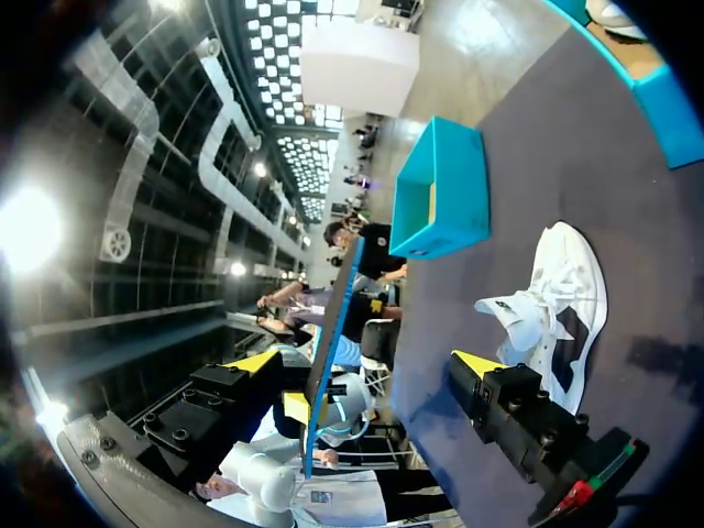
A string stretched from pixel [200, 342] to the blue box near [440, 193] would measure 6.8 m.
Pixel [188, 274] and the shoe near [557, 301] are 6.3 m apart.
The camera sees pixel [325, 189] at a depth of 7.4 m.
